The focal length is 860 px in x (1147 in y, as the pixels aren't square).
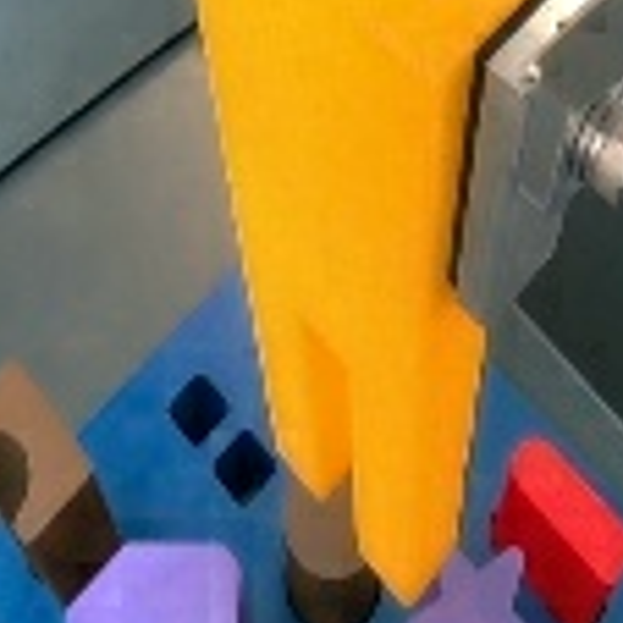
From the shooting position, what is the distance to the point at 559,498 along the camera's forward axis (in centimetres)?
33.5

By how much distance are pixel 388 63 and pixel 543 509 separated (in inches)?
9.80

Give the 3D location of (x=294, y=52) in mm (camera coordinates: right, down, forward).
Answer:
(-2, -29, 130)

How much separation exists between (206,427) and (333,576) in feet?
0.437

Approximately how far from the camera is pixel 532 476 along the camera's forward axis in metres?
0.339

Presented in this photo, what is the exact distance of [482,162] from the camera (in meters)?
0.116

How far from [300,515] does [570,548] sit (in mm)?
104

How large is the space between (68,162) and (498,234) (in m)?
0.457

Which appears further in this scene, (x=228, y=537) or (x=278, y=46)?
(x=228, y=537)

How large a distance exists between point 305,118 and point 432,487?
0.084 metres

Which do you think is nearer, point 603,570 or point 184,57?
point 603,570

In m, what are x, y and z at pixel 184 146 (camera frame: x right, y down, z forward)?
(-0.079, -0.078, 0.541)

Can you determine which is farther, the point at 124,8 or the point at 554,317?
the point at 124,8

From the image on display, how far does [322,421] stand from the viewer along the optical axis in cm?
21.6

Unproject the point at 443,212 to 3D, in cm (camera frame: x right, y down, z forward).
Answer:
(2.0, -1.1, 12.7)

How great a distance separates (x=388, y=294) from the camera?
0.147 meters

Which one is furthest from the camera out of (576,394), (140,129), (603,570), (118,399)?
(140,129)

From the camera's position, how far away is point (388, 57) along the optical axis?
4.45 inches

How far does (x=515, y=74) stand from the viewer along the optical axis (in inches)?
4.12

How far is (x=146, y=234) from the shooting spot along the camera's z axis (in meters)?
0.514

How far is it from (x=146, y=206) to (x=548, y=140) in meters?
0.435

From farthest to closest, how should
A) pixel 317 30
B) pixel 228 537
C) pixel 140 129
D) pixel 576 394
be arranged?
pixel 140 129 > pixel 576 394 > pixel 228 537 > pixel 317 30

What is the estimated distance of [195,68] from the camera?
0.568 m
